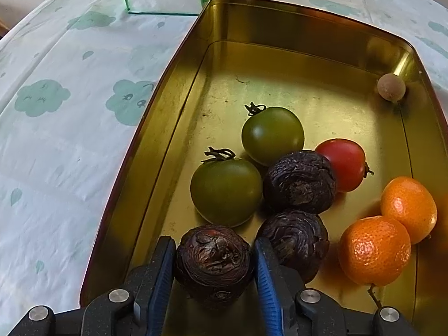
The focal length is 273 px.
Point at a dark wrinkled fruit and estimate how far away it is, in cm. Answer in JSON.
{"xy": [213, 265], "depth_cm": 10.2}
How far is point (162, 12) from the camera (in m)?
0.255
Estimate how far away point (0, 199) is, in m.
0.160
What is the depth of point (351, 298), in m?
0.128
